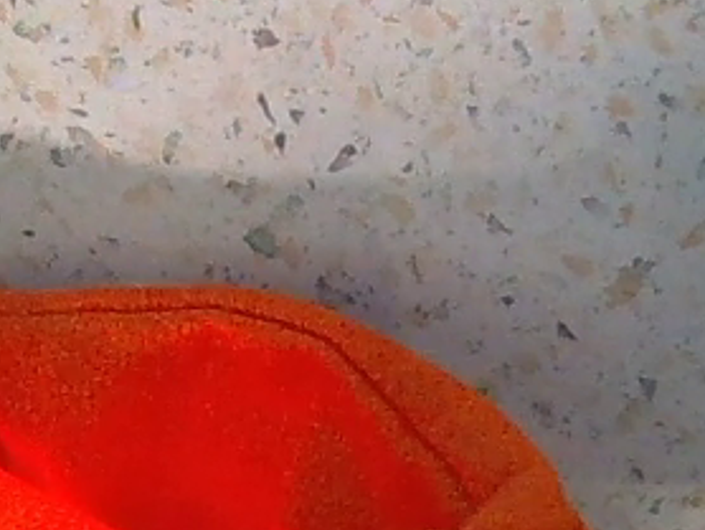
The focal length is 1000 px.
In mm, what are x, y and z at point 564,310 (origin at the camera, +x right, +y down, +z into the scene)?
(24, 5, 110)

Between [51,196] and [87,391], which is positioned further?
[51,196]

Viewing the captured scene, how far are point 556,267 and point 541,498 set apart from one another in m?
0.03

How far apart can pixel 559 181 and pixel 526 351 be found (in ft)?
0.06

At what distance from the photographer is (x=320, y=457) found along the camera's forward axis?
0.10 metres

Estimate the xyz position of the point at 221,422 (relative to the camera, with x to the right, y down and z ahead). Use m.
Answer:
(-0.013, 0.017, 0.105)

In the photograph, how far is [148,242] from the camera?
12.7 centimetres

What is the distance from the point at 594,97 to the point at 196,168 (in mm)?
47

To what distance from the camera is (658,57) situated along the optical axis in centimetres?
10.2

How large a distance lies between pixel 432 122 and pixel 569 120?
0.01 m

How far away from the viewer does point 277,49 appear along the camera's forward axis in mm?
117

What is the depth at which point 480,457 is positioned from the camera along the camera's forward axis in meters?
0.09

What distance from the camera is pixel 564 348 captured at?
0.362 feet

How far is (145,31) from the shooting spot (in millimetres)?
122

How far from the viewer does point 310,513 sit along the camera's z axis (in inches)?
3.91

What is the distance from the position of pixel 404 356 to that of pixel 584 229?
0.083ft

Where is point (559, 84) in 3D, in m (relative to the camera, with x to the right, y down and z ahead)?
(0.022, -0.019, 0.106)

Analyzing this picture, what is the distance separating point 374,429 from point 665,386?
0.115 feet

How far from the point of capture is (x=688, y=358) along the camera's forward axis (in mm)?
105

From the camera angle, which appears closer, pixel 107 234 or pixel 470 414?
pixel 470 414

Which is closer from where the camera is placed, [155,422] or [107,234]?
[155,422]
